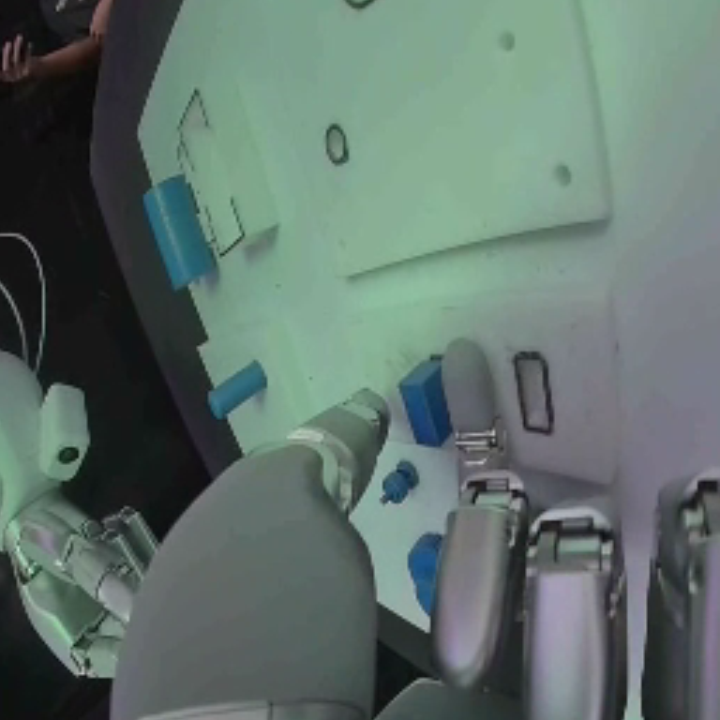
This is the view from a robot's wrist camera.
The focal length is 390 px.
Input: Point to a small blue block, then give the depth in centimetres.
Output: (426, 400), 13.2 centimetres
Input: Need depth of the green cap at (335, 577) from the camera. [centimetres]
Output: Not found
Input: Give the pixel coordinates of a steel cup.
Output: Not visible
